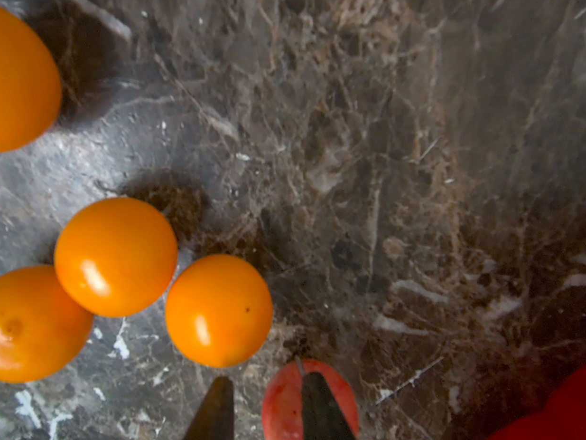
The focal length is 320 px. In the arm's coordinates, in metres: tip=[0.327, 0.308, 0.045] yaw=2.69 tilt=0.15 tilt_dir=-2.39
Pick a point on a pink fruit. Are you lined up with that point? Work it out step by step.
Pink fruit: at (279, 415)
Where the gripper would land: (264, 321)
Gap right in the image ≈ 0.004 m
Gap up in the image ≈ -0.017 m
Image right, in the arm's axes = (cos(yaw), sin(yaw)) = (cos(2.69), sin(2.69)) = (-0.900, 0.436)
Image up, in the arm's axes = (-sin(yaw), cos(yaw)) = (-0.436, -0.900)
Move = gap right · image right + gap up · image up = 0.004 · (-0.900, 0.436) + (-0.017) · (-0.436, -0.900) = (0.004, 0.017) m
Target = tip + move = (0.327, 0.308) + (0.004, 0.017) = (0.331, 0.325) m
Distance to move = √(0.004² + 0.017²) = 0.017 m
Lined up (within 0.02 m)? 0.017 < 0.02, so yes
